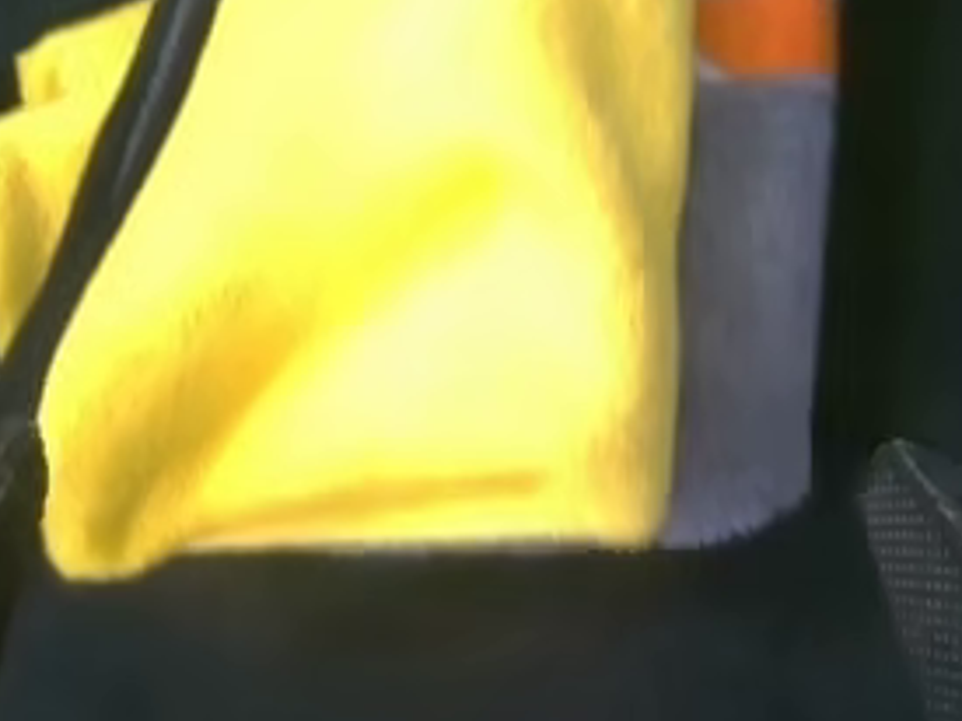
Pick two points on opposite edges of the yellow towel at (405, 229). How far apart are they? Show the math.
True span ≈ 10.3 cm
Endpoints: (120, 229), (676, 229)
Span in pixels = 676 - 120 = 556 px
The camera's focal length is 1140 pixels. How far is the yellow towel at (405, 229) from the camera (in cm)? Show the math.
Distance = focal length × true span / span in pixels = 1140 × 10.3 / 556 = 21.1 cm
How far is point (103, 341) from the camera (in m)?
0.216
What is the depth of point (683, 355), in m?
0.208
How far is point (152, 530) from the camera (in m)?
0.238
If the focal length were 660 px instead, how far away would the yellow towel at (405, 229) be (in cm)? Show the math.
Distance = focal length × true span / span in pixels = 660 × 10.3 / 556 = 12.2 cm
